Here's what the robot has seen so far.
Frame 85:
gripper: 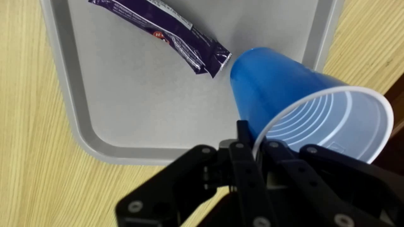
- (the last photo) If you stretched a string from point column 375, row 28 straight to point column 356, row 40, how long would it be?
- 2.3 centimetres
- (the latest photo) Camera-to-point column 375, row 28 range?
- 26.6 centimetres
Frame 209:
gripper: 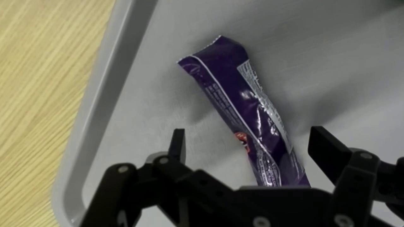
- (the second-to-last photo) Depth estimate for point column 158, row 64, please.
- 27.6 centimetres
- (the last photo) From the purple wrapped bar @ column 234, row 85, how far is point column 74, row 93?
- 13.4 centimetres
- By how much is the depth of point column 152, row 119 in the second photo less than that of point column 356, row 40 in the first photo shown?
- 8.4 centimetres
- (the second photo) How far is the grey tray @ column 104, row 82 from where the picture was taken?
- 16.7 centimetres
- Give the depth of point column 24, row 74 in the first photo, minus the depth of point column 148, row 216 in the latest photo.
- 5.5 centimetres
